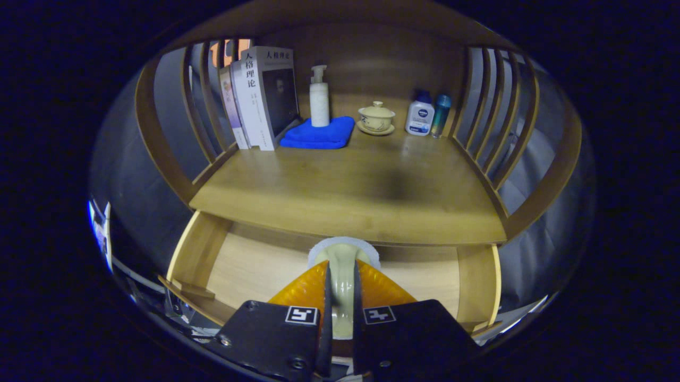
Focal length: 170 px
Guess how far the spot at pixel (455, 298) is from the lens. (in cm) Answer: 19.6 centimetres.
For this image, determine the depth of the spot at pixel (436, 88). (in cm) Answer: 29.0 centimetres.
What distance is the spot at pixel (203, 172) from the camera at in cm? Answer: 24.3 centimetres.
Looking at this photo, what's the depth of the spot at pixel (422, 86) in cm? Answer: 29.5 centimetres.
